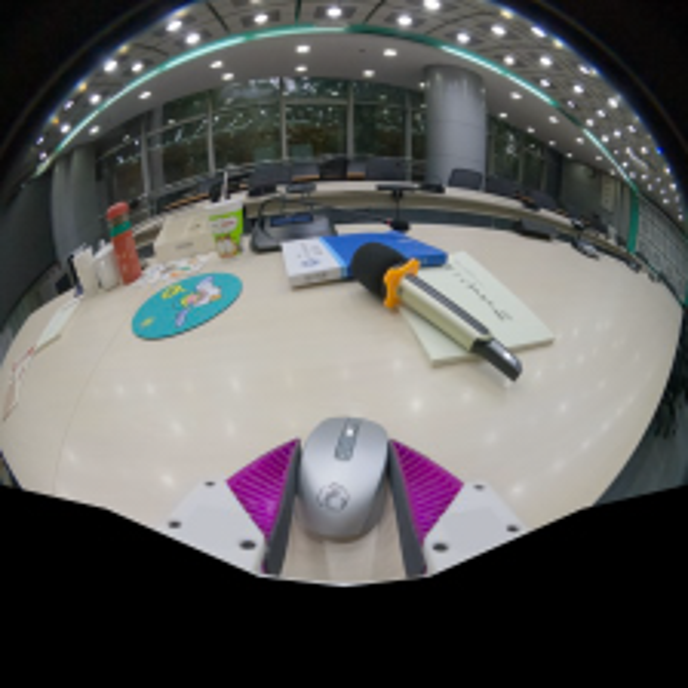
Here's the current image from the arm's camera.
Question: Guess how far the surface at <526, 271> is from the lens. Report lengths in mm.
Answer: 514 mm

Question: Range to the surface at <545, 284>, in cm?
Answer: 46.6 cm

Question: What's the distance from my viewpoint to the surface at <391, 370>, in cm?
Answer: 27.4 cm

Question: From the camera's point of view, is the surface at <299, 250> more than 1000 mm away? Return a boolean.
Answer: false

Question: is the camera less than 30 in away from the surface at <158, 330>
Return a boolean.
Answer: true

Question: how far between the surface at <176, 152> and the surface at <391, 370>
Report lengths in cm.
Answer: 549.1 cm

